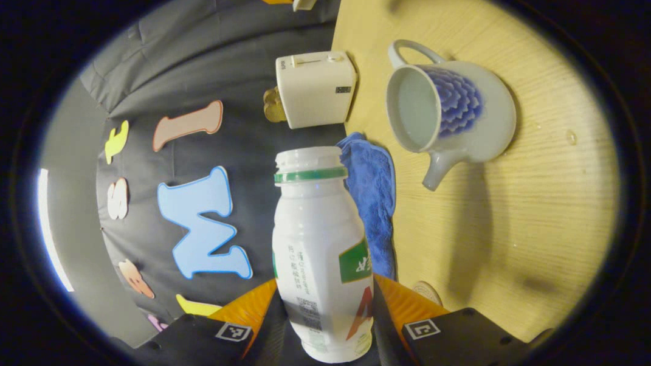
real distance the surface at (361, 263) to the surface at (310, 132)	52.6 centimetres.
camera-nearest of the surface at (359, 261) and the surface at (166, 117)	The surface at (359, 261).
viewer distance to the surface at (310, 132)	56.3 centimetres.
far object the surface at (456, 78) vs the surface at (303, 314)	The surface at (303, 314).
